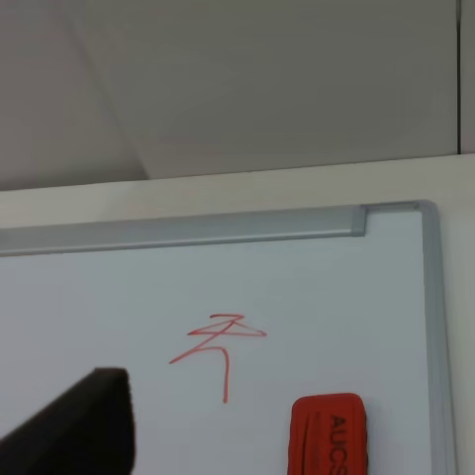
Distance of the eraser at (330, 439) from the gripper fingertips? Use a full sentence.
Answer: The distance from the fingertips to the eraser at (330, 439) is 14 in.
